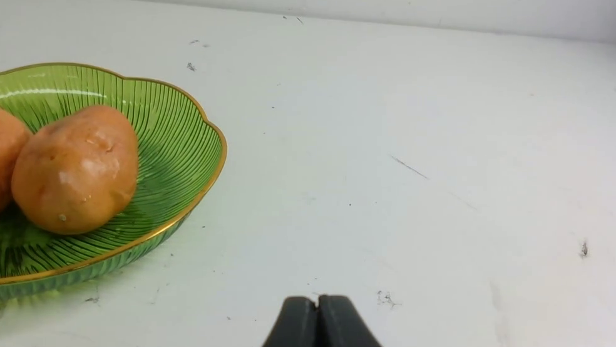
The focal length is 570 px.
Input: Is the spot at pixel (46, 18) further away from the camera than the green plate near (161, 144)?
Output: Yes.
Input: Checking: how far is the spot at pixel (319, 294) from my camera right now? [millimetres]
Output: About 322 millimetres.
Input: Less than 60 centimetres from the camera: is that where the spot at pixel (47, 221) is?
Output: Yes.
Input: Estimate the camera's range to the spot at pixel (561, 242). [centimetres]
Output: About 39.4 centimetres.
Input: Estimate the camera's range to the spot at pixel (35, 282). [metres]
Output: About 0.258 metres.
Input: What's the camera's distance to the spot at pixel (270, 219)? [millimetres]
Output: About 377 millimetres.
